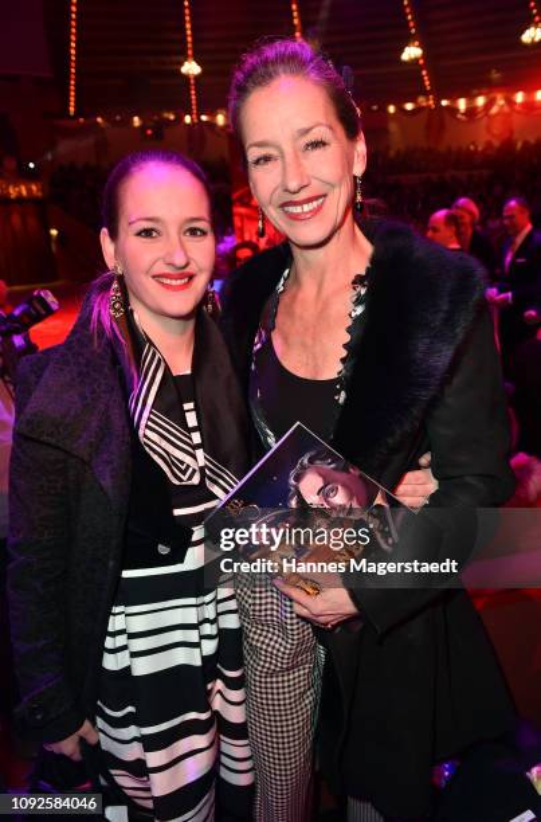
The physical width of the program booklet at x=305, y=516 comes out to 199 mm.
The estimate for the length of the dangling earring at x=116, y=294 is 74 mm.
